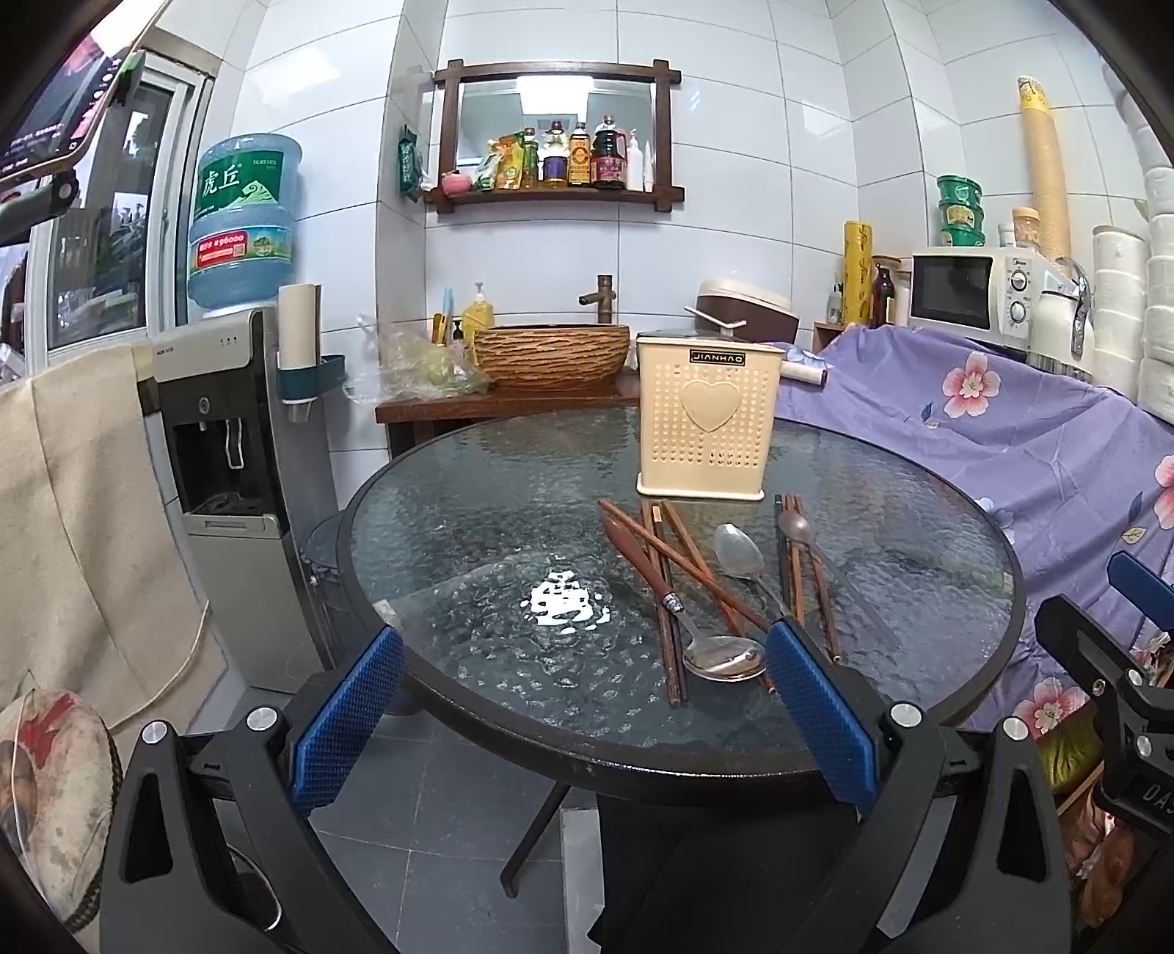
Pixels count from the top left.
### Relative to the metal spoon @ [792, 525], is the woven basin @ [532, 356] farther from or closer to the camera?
farther

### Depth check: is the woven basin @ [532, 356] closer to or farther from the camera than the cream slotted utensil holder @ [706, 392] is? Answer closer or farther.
farther

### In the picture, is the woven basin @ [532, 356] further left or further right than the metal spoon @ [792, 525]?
left

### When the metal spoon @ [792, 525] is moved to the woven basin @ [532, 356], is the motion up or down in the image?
up

